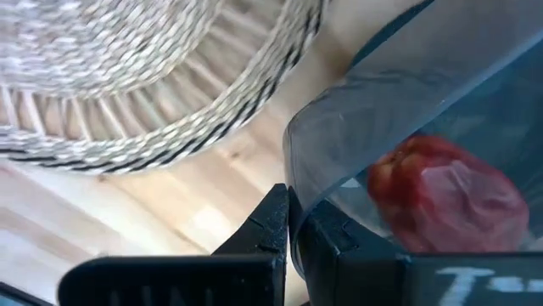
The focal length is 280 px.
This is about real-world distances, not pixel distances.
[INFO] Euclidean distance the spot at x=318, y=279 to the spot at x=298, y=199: 2.5 cm.
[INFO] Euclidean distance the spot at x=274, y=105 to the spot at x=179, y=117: 7.7 cm.
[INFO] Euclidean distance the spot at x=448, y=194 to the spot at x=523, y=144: 12.1 cm.
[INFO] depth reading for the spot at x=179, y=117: 22.0 cm.
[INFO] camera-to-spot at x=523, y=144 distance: 22.1 cm.
